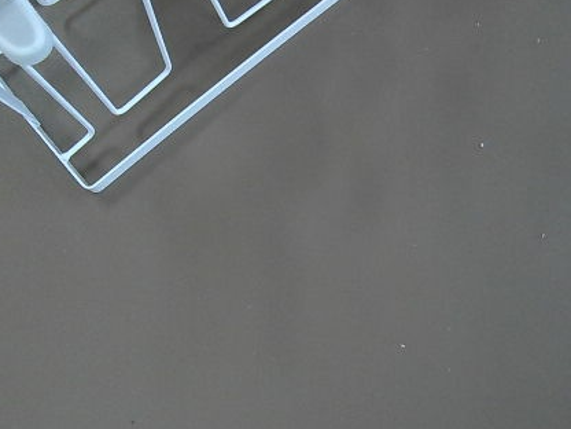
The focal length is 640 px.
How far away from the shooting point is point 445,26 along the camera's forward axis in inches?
15.69

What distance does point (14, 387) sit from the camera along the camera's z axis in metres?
0.376

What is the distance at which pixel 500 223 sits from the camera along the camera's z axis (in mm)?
383

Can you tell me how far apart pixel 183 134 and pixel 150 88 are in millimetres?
34

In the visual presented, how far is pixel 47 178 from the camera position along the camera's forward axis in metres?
0.390

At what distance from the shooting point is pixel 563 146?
388 millimetres

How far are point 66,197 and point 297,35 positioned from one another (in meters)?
0.172

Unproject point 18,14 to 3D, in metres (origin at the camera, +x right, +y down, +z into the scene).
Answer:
(-0.098, -0.073, 0.238)

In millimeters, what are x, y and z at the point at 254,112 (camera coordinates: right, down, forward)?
(-19, -63, 393)

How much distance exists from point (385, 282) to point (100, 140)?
19.2cm

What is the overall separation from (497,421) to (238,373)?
15.4 cm

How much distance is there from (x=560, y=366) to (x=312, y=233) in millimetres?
167

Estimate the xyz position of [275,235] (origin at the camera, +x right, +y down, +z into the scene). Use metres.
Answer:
(-0.006, 0.013, 0.384)

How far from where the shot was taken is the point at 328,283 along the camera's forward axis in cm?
38.0

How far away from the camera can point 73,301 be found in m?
0.381

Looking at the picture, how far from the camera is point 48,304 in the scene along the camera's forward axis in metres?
0.381

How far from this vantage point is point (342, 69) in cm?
39.6

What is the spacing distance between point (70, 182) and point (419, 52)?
0.228m
